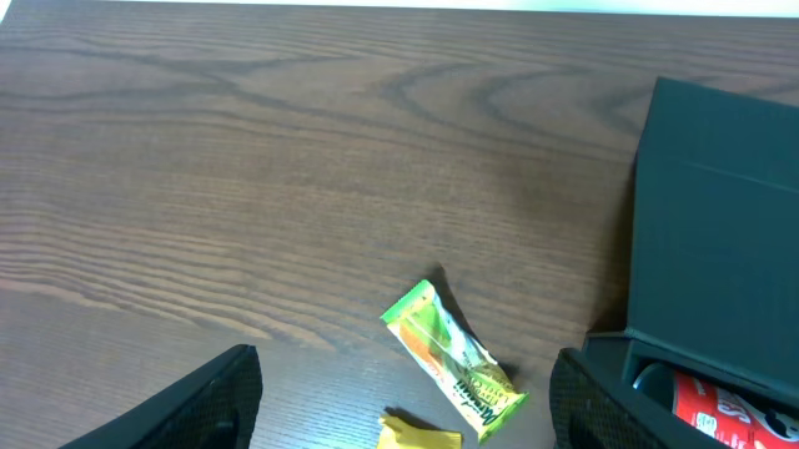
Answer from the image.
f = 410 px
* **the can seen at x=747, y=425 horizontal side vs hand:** Right.
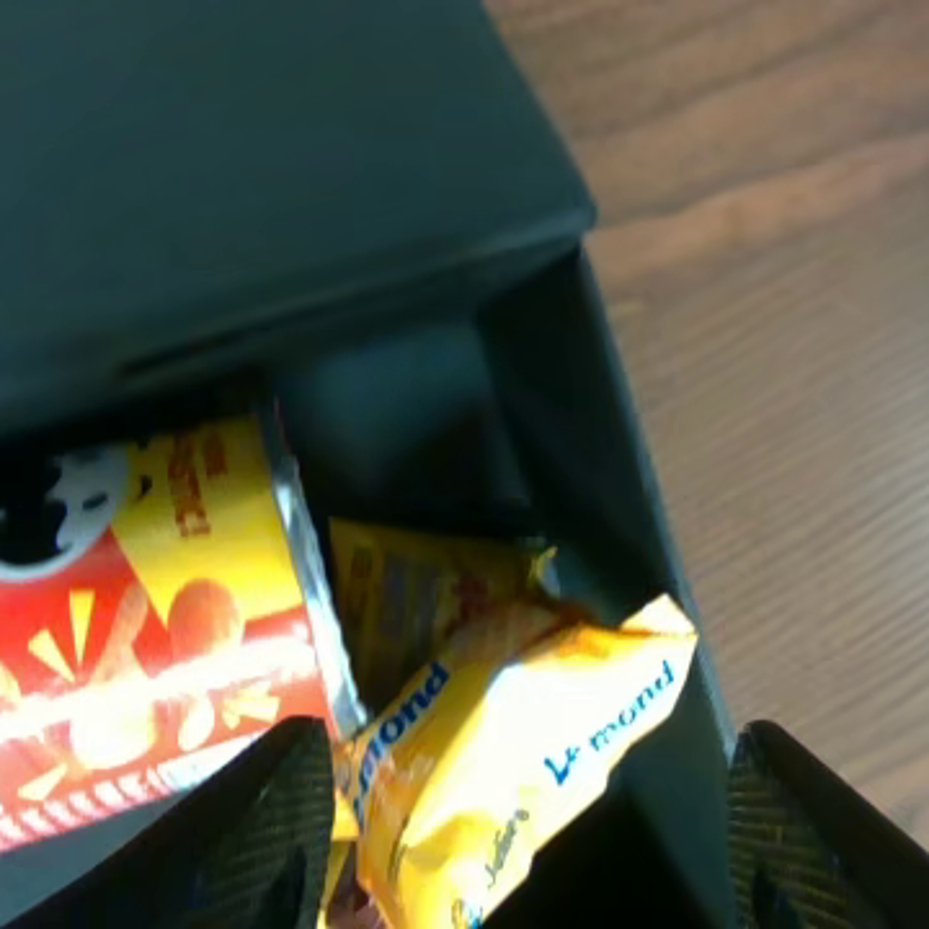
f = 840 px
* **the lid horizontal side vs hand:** Left.
